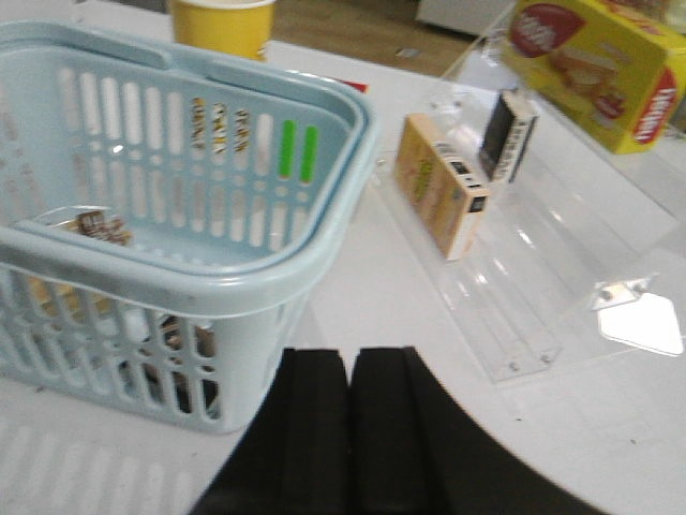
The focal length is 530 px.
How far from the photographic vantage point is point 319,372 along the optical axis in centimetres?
10.3

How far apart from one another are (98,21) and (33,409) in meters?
0.738

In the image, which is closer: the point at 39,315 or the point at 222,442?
the point at 39,315

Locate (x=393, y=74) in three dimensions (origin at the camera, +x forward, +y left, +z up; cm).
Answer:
(87.4, -8.9, 28.1)

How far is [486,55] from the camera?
571mm

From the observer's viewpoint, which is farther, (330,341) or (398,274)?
(398,274)

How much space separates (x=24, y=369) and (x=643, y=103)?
490 mm

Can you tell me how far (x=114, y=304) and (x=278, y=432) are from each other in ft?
0.721

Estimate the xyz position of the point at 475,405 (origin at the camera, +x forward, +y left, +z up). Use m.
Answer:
(0.415, -0.106, -0.125)

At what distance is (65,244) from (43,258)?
11 millimetres

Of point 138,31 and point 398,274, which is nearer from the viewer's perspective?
point 398,274

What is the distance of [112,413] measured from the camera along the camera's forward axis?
0.374 meters

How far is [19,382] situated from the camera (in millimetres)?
384

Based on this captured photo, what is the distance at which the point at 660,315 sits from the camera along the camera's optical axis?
0.514 metres

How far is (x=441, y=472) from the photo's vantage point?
7.1 centimetres

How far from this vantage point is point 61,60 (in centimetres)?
42.2

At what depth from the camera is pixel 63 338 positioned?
1.052 ft

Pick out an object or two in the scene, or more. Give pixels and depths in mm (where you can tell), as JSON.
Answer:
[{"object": "yellow nabati box", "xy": [600, 64], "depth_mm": 435}, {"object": "clear rack", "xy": [513, 279]}, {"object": "bread", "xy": [97, 226], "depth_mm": 424}]
